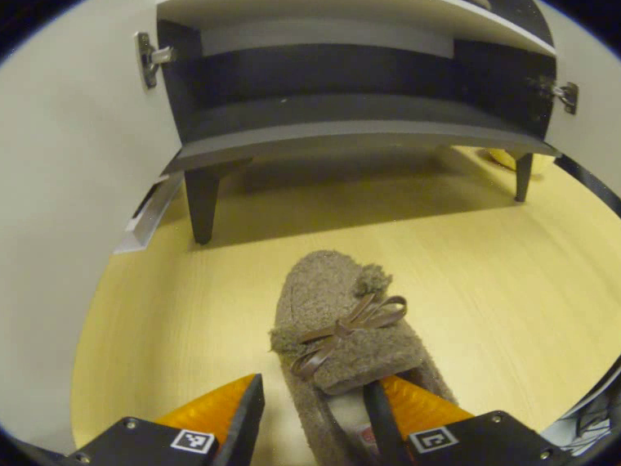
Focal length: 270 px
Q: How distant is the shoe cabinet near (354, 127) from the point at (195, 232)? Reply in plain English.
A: distance from the point at (195, 232) to the shoe cabinet near (354, 127) is roughly 22 cm
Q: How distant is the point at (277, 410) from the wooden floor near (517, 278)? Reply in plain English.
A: distance from the wooden floor near (517, 278) to the point at (277, 410) is roughly 29 cm
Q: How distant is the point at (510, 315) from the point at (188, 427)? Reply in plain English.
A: distance from the point at (188, 427) to the point at (510, 315) is roughly 28 cm
